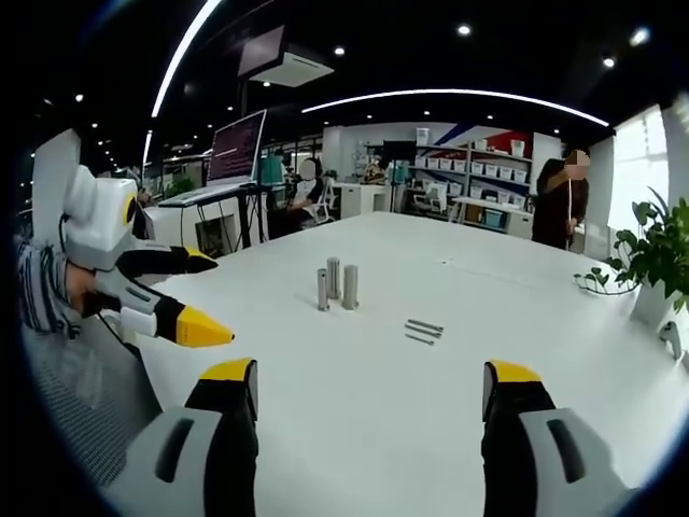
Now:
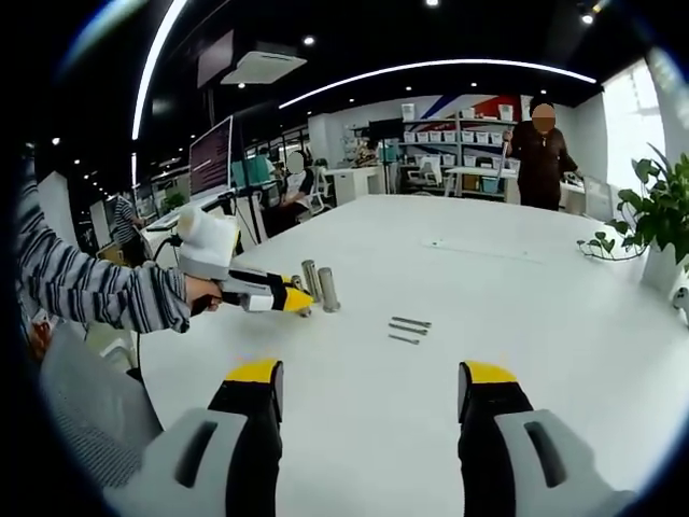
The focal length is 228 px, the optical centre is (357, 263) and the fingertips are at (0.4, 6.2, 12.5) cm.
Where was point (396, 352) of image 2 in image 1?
[412, 351]
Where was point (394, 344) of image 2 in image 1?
[410, 343]
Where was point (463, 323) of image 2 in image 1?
[472, 331]
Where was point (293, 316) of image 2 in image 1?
[311, 309]
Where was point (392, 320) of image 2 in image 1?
[408, 322]
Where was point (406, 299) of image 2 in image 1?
[420, 305]
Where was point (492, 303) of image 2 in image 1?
[498, 317]
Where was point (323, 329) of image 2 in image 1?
[341, 323]
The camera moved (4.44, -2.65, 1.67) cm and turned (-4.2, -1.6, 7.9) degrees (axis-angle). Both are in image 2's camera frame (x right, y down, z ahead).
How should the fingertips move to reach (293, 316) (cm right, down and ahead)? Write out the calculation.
Match in image 1: (311, 309)
Lens distortion: too large to triangulate
Depth by eye ~ 32.5 cm
Right of the camera ~ -9.6 cm
Down from the camera ~ 7.9 cm
Offset = (right, down, depth) - fingertips = (-9.6, 7.9, 32.5) - (0.4, 6.2, 12.5) = (-10.0, 1.7, 20.0) cm
Between the fingers? no
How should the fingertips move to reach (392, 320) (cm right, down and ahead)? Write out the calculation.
Match in image 1: (408, 322)
Lens distortion: too large to triangulate
Depth by eye ~ 29.6 cm
Right of the camera ~ 4.6 cm
Down from the camera ~ 7.6 cm
Offset = (right, down, depth) - fingertips = (4.6, 7.6, 29.6) - (0.4, 6.2, 12.5) = (4.2, 1.4, 17.1) cm
Between the fingers? no
